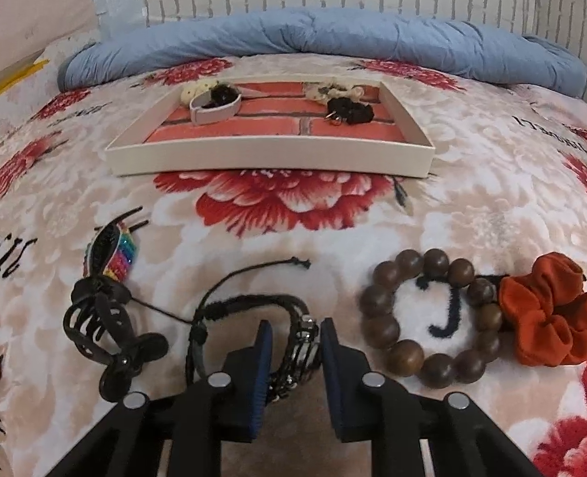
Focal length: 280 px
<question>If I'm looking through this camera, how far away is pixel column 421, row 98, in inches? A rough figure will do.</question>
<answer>I'd say 16 in.</answer>
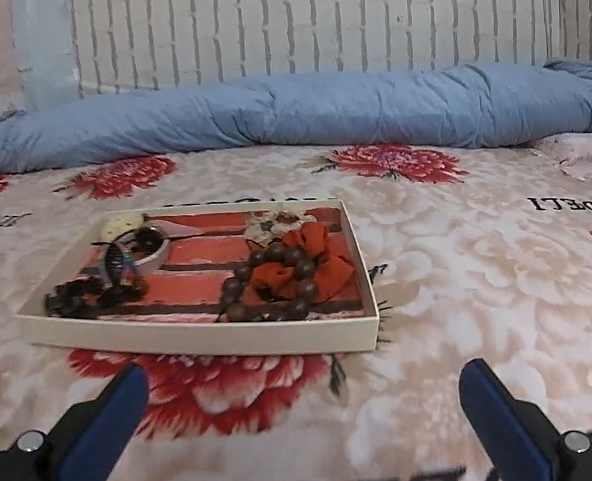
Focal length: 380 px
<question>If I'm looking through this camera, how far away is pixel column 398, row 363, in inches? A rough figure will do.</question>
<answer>I'd say 11 in.</answer>
